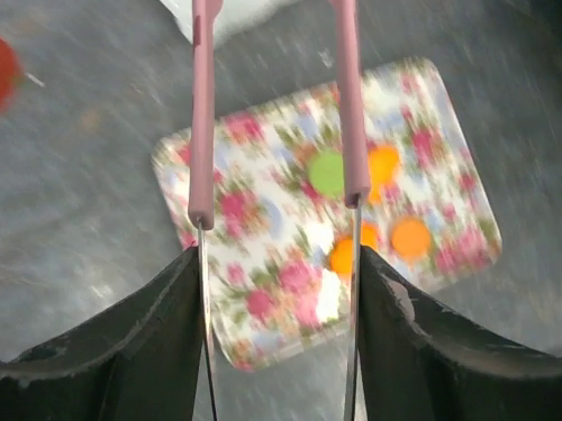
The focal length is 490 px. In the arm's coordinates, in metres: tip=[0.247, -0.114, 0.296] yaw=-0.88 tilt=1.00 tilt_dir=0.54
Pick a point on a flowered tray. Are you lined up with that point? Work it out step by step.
Flowered tray: pixel (279, 294)
Spot straight below the gripper: (207, 247)
Offset right in the picture ≈ 0.065 m
Offset up in the picture ≈ -0.044 m
Picture right, in the arm's axes = (cos(yaw), sin(yaw)) = (cos(-0.88), sin(-0.88)) = (0.637, -0.771)
Picture up, in the arm's axes = (-sin(yaw), cos(yaw)) = (0.771, 0.637)
Move = offset right × picture right + offset up × picture up = 0.065 × (0.637, -0.771) + (-0.044) × (0.771, 0.637) = (0.007, -0.078) m
Goal = tip + move = (0.247, -0.114) + (0.007, -0.078) = (0.254, -0.192) m
Length of the move = √(0.007² + (-0.078)²) = 0.078 m
Lined up (within 0.02 m)? 0.078 ≥ 0.02, so no
